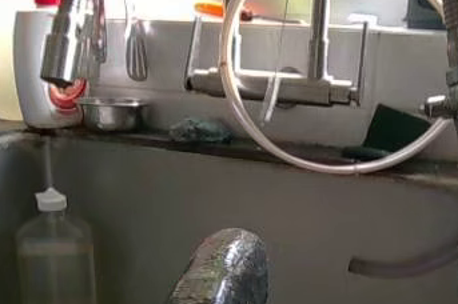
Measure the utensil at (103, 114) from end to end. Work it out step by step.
Real span: about 6.6 cm
Edges: (83, 114), (139, 116)
Apparent span = sqrt((139 - 83)^2 + (116 - 114)^2) = 56 px
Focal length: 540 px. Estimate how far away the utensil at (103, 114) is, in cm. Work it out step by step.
Distance from the camera = focal length * real span / apparent span = 540 * 6.6 / 56 = 63.6 cm
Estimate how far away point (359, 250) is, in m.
0.52
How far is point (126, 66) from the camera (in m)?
0.63
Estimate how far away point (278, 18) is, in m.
0.55
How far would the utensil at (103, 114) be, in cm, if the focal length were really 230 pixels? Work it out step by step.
Distance from the camera = focal length * real span / apparent span = 230 * 6.6 / 56 = 27.1 cm
